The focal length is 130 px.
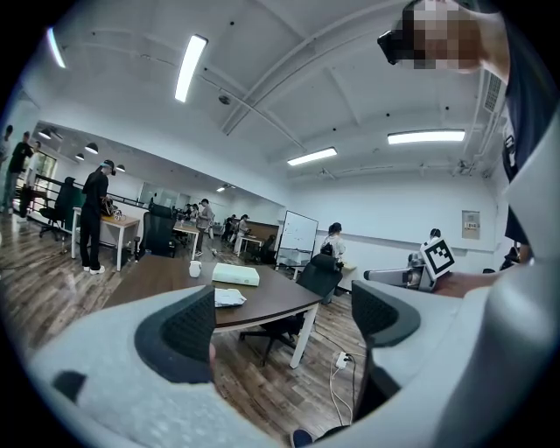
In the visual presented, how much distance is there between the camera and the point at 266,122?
261.6 centimetres

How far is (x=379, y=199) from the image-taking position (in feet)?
9.297

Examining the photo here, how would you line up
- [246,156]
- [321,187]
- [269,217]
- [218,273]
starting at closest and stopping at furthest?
[218,273], [246,156], [321,187], [269,217]

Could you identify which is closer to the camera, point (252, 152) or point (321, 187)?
point (252, 152)

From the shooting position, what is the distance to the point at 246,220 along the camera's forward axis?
5.235 metres

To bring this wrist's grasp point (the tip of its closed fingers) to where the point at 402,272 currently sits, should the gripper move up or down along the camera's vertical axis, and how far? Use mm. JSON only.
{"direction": "down", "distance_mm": 41}

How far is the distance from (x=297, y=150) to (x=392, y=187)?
8.652ft

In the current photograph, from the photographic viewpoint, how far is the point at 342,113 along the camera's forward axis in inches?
77.36

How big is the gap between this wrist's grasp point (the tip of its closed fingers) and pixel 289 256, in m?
3.774

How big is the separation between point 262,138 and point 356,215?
3.272 metres

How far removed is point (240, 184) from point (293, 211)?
2.107 metres

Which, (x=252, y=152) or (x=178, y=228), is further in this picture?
(x=252, y=152)

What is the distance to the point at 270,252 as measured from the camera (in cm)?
429.1

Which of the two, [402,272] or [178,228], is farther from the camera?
[178,228]

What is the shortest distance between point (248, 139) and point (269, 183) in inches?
58.84

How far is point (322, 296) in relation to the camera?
119.8 cm

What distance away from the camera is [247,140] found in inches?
134.11

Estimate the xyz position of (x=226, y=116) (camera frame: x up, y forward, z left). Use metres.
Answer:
(2.637, 2.614, 1.429)

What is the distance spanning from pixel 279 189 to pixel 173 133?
137.98 inches

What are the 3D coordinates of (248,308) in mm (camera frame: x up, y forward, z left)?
(-452, 611, 187)

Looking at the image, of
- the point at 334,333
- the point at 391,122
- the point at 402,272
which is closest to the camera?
the point at 402,272

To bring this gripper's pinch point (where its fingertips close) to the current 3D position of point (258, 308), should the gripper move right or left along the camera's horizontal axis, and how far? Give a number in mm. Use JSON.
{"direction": "left", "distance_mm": 143}

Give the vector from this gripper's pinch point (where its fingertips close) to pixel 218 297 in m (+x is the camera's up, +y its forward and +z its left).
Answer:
(-0.320, 0.461, 0.335)

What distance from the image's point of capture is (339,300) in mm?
2574

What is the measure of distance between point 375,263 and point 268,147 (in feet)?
13.926

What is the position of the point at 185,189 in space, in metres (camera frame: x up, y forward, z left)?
(1.283, 4.331, 3.802)

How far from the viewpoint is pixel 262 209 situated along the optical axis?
5529mm
